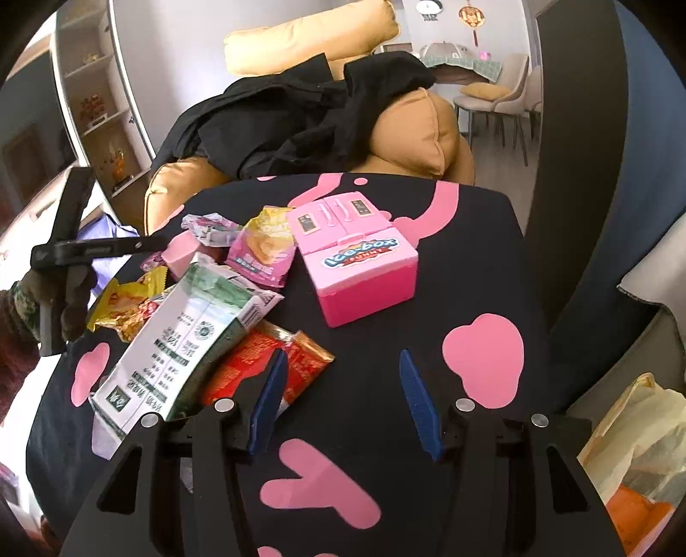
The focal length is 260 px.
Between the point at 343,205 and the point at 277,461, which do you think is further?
the point at 343,205

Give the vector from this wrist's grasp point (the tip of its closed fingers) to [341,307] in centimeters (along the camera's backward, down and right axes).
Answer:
(-5.0, -2.3, -0.3)

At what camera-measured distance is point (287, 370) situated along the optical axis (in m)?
0.111

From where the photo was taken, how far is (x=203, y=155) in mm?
521

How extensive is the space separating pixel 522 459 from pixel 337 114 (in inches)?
24.54

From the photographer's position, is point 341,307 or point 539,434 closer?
point 539,434

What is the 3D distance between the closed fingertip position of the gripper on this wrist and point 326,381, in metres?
0.046

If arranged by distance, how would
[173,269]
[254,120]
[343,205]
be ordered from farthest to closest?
[254,120] > [173,269] > [343,205]

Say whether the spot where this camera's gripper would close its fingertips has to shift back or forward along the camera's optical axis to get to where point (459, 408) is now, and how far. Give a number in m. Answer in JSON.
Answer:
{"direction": "back", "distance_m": 0.058}

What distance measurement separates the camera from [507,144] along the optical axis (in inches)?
72.76

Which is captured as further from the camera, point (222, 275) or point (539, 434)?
point (222, 275)

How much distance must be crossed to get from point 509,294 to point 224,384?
0.733 ft

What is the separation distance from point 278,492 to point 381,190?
1.112ft

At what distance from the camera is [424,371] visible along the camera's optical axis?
95 mm

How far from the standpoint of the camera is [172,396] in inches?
4.85

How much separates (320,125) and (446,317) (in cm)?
48.7

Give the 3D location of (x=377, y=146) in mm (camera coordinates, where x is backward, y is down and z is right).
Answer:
(-421, -251, 60)

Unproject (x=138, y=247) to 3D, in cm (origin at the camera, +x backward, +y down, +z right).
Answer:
(-22.6, -4.4, -22.7)

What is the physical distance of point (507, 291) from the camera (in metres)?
0.192

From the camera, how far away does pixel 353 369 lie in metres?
0.170

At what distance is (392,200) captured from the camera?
0.310 meters

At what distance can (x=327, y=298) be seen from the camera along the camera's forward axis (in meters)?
0.169

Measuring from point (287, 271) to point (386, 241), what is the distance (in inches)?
4.01

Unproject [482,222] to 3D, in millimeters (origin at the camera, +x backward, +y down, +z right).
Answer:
(-261, -74, 156)

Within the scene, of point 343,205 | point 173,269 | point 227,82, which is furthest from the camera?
point 227,82

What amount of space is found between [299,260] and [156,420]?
205mm

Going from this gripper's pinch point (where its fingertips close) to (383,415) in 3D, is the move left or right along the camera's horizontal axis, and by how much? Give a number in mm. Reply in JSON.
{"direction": "right", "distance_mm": 23}
